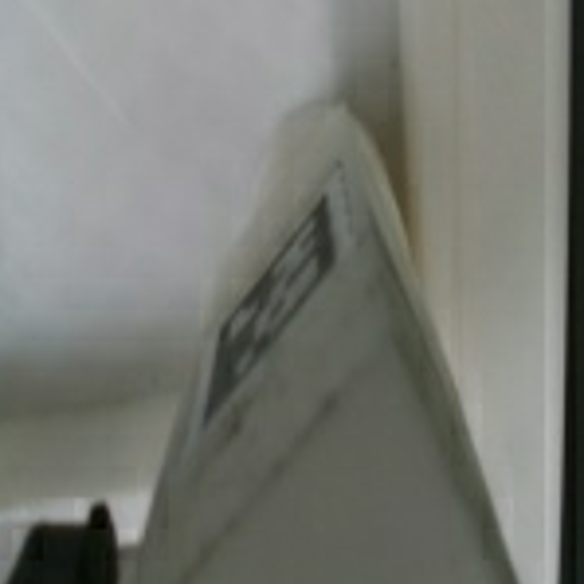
Operator: Can you tell me which is farther away, point (41, 260) or point (511, 37)?
Robot: point (41, 260)
Operator: Can you tell me which is farther away, point (558, 139) or point (9, 213)?
Robot: point (9, 213)
Operator: camera to point (495, 307) distance pls
Robot: 115 millimetres
